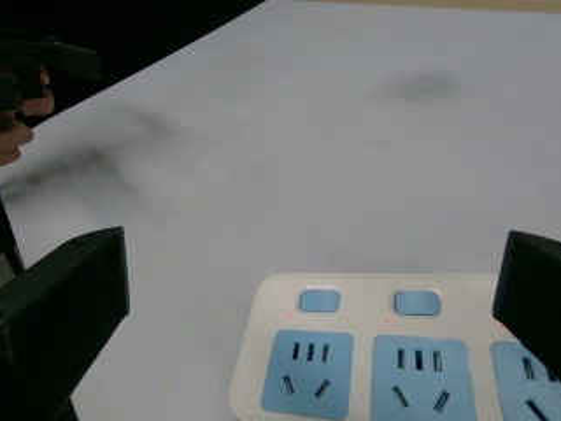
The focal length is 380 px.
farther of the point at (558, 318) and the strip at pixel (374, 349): the strip at pixel (374, 349)
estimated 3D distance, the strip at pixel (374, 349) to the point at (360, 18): 449mm
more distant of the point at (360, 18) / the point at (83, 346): the point at (360, 18)
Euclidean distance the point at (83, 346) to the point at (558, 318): 90mm
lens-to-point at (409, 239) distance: 221mm
